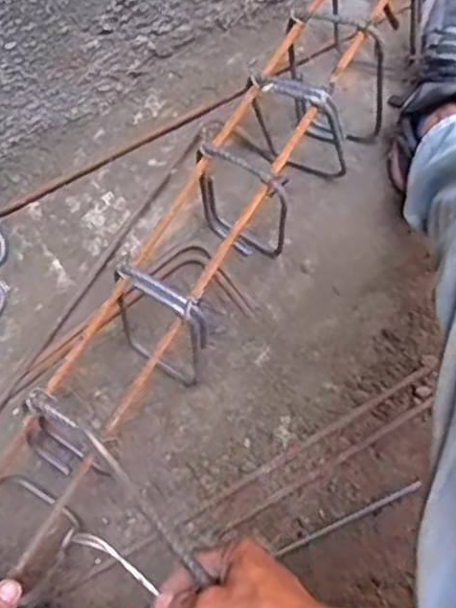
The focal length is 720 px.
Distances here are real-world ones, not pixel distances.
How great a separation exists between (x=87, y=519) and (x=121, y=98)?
52.5 centimetres

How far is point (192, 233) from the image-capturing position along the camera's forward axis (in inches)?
35.60

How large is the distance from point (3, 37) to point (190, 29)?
268 millimetres

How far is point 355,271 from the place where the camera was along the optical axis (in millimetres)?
904

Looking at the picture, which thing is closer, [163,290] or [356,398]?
[163,290]

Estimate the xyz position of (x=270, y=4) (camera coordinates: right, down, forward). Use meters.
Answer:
(0.057, -0.407, 0.961)

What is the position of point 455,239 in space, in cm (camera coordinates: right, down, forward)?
(17.1, -4.9, 55.1)

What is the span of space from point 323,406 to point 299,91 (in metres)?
0.361

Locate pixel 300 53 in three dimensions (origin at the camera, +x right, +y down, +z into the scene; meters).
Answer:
(0.100, -0.351, 0.996)

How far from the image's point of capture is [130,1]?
79.6 cm

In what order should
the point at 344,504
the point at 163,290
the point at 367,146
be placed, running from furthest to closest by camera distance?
1. the point at 367,146
2. the point at 344,504
3. the point at 163,290

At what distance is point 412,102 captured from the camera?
0.846 metres

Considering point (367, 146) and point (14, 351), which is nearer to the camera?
point (14, 351)

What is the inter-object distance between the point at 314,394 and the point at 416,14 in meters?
0.466

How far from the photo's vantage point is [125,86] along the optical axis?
91.5cm

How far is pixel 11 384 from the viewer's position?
83.6 centimetres

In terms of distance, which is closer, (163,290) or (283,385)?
(163,290)

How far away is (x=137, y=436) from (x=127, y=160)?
35.8 centimetres

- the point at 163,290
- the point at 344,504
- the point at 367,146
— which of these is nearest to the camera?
the point at 163,290

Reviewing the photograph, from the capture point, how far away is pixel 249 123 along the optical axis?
92.2 cm

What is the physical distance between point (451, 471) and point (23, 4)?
0.588m

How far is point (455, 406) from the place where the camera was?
0.489 meters

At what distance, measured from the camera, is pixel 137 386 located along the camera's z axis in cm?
64.5
